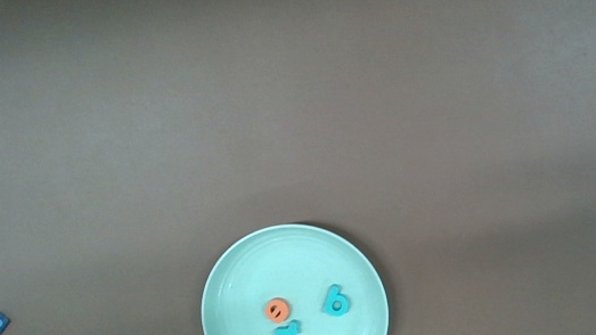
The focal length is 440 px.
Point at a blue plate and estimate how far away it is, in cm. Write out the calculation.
Position in the image: (304, 266)
Endpoints: (202, 313), (388, 313)
Apparent size = 388 - 202 = 186 px
Physical size ≈ 19.8 cm
Depth = focal length · physical size / apparent size = 440 · 19.8 / 186 = 46.8 cm
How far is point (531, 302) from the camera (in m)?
0.482
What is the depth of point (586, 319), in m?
0.483
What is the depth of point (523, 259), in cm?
47.7
